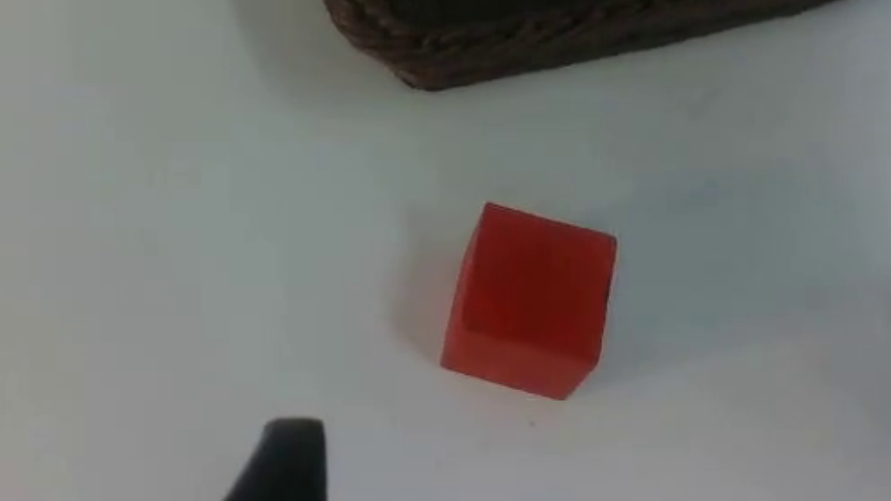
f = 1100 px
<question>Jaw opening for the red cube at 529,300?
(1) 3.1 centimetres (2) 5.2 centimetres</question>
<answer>(2)</answer>
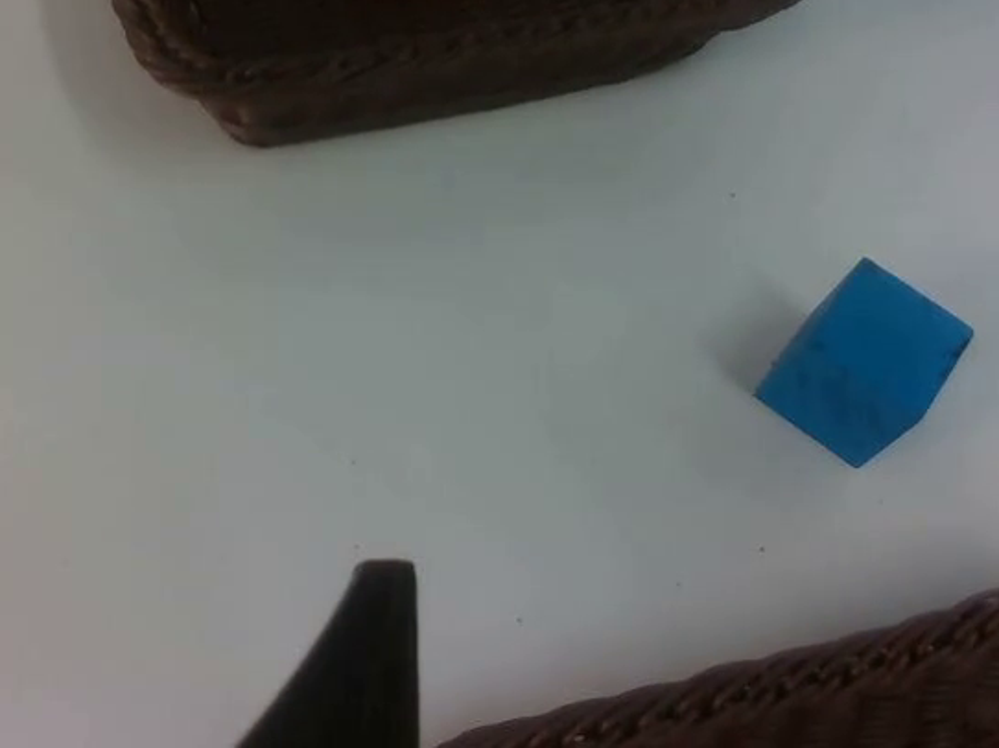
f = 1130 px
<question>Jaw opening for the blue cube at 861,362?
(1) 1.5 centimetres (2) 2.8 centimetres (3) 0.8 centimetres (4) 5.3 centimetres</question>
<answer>(4)</answer>
